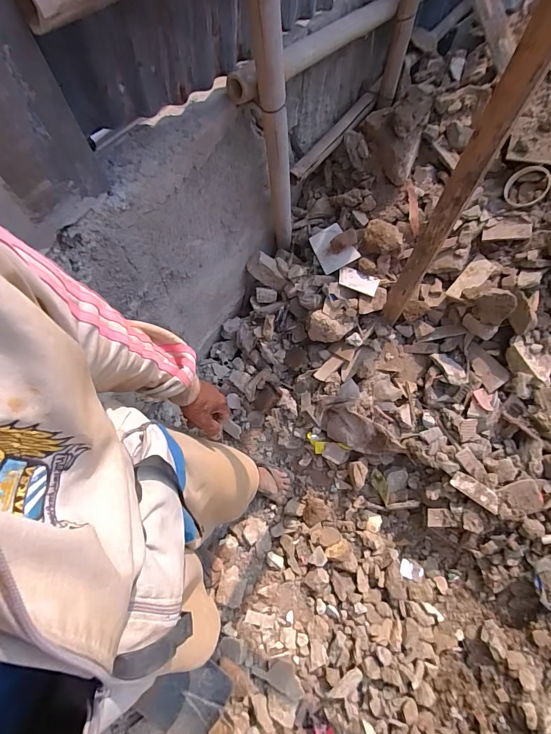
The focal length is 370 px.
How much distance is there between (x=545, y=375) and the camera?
3.571 ft

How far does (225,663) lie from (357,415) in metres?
0.796

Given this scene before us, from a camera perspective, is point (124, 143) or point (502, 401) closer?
point (124, 143)

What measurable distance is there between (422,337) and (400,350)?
0.274 feet

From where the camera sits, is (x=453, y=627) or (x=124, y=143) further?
(x=453, y=627)

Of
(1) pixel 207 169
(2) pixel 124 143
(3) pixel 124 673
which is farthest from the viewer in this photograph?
(1) pixel 207 169

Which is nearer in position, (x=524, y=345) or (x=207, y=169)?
(x=207, y=169)

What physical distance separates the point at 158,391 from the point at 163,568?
0.231m

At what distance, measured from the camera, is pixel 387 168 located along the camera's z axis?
4.532 feet

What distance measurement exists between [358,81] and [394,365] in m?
1.168

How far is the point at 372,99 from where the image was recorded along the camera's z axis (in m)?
1.512

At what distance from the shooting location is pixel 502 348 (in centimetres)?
117.0

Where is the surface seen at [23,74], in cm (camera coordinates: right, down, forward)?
(-32.3, -37.5, 47.6)

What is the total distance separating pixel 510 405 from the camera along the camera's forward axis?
1102mm

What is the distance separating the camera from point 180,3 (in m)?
0.641

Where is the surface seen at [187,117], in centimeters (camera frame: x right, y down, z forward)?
(-20.2, -57.3, 85.4)

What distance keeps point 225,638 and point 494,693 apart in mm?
718

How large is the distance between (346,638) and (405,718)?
0.228 metres

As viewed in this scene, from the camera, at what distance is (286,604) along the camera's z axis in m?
1.166

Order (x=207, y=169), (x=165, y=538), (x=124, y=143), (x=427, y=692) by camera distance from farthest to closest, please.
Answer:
1. (x=427, y=692)
2. (x=207, y=169)
3. (x=124, y=143)
4. (x=165, y=538)

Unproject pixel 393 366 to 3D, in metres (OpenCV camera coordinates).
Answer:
(0.396, -0.001, 1.244)

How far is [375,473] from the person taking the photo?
124.4 cm

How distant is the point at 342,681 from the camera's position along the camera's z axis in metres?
1.035
